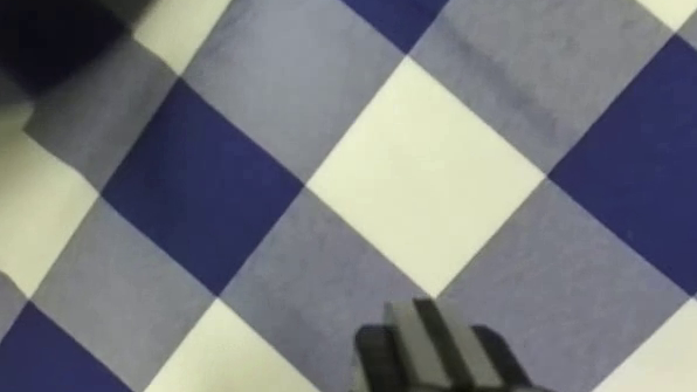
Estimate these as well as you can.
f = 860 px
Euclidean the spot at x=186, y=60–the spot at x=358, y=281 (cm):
7.2
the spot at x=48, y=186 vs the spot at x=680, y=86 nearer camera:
spot at x=680, y=86
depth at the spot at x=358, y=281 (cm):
22.0
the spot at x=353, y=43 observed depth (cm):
21.0
